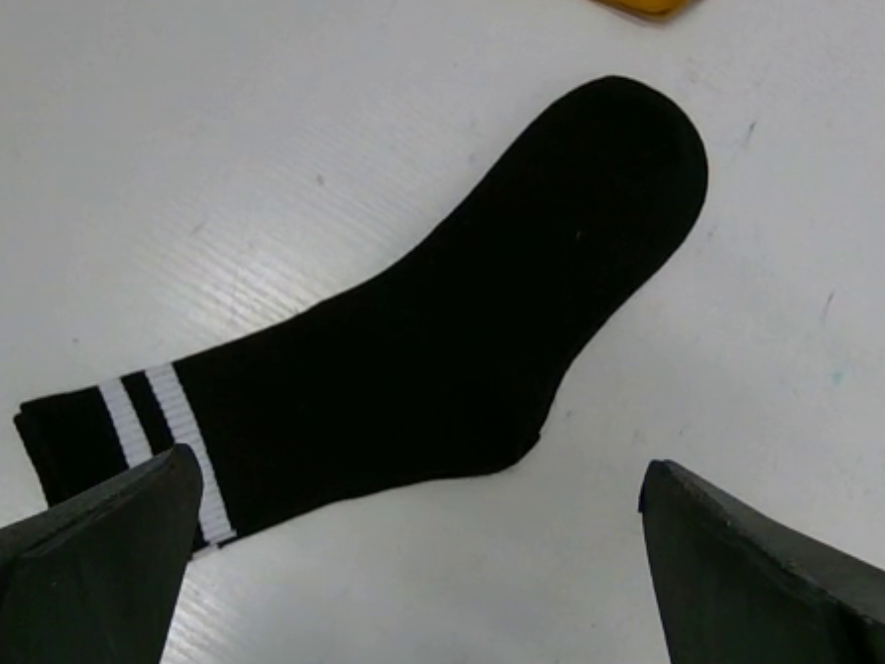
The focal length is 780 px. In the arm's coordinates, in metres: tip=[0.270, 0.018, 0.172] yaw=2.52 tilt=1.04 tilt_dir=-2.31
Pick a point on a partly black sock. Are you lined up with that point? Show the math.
Partly black sock: pixel (420, 376)
Going straight down, the gripper lands at: (354, 487)
Gap right in the picture ~ 0.024 m
Gap up in the picture ~ 0.043 m
Picture right, in the arm's axes = (cos(yaw), sin(yaw)) = (cos(2.52), sin(2.52)) = (-0.813, 0.582)
Picture up, in the arm's axes = (-sin(yaw), cos(yaw)) = (-0.582, -0.813)
Move = gap right * picture right + gap up * picture up = 0.024 * (-0.813, 0.582) + 0.043 * (-0.582, -0.813) = (-0.045, -0.021) m
Goal = tip + move = (0.270, 0.018) + (-0.045, -0.021) = (0.225, -0.003) m
Distance to move = sqrt((-0.045)**2 + (-0.021)**2) = 0.050 m
Lined up (within 0.02 m)? 0.050 >= 0.02, so no
